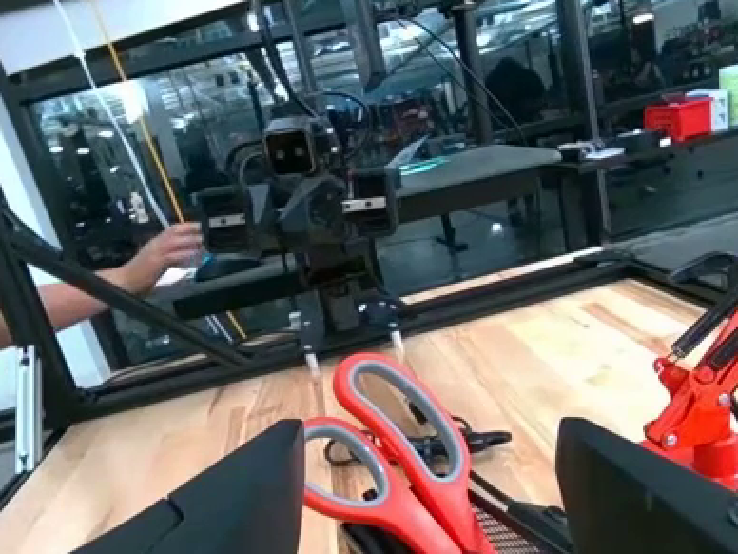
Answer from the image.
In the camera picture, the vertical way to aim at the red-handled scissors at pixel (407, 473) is down.
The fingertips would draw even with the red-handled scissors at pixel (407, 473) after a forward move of 12.2 centimeters.
